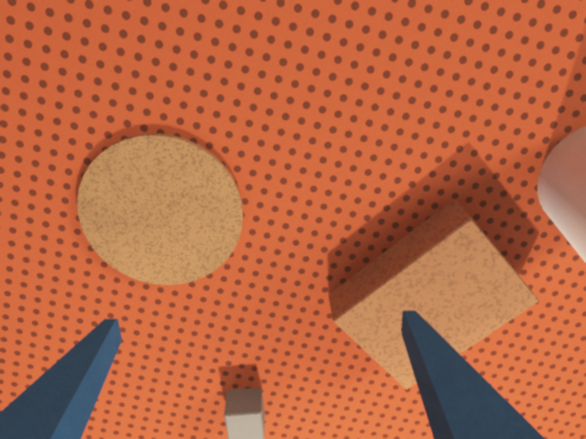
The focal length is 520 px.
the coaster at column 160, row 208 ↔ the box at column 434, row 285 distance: 152 millimetres
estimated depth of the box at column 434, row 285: 277 millimetres
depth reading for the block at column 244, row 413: 317 millimetres
